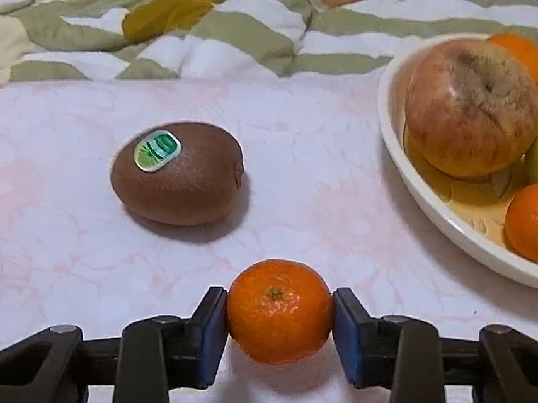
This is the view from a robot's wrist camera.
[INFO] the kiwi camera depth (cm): 19.8
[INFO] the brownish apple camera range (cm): 19.6
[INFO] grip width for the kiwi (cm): 6.2
